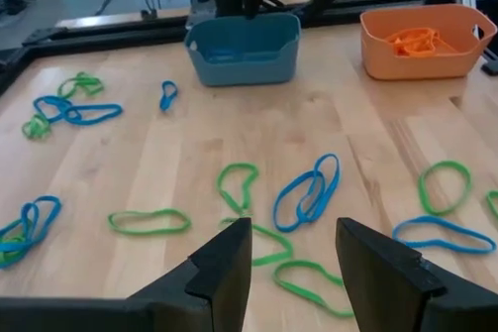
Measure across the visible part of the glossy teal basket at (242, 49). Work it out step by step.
Real size ≈ 13.9 cm
Edges: (190, 53), (297, 47)
Size in the image = √((297 - 190)² + (53 - 47)²) = 107 px
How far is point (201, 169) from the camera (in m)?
0.342
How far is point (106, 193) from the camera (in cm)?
32.9
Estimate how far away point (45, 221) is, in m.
0.310
